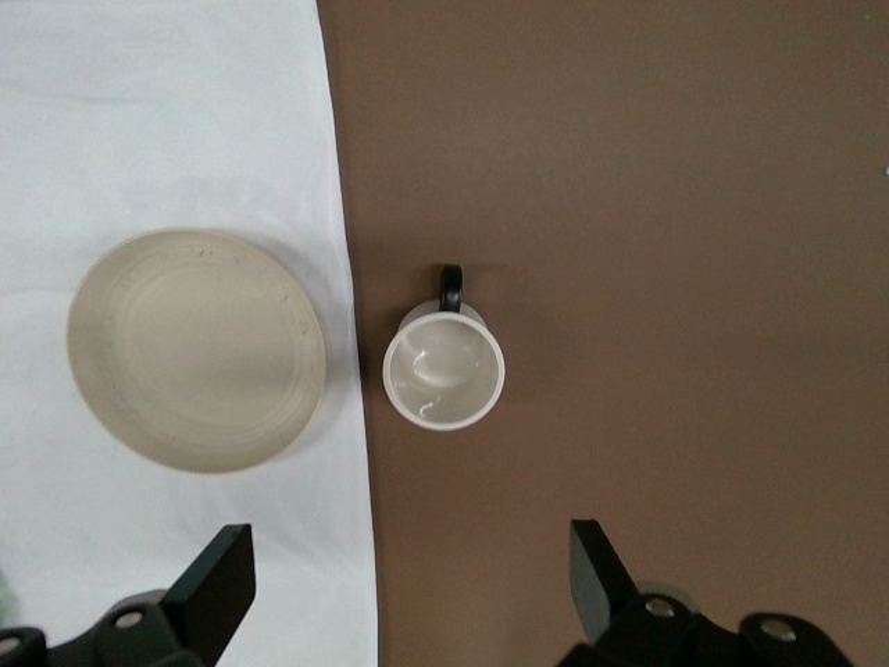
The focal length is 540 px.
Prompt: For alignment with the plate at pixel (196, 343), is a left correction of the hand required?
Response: yes

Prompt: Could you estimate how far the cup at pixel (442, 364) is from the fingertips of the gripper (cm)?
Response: 34.4 centimeters

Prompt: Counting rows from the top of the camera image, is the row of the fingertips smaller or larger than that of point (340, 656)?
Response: smaller

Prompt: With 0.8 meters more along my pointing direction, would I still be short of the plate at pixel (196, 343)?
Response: no

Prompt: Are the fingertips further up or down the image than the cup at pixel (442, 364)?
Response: down

